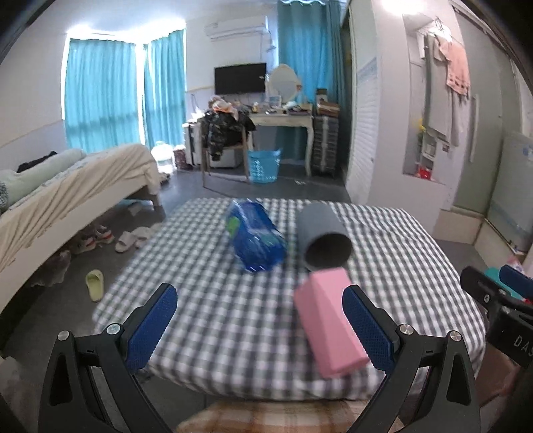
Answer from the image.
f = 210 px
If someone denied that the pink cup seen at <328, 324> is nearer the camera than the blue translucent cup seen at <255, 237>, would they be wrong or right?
wrong

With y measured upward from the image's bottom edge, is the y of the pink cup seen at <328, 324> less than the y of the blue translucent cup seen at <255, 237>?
yes

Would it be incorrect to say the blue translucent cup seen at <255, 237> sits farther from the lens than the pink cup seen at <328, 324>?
no

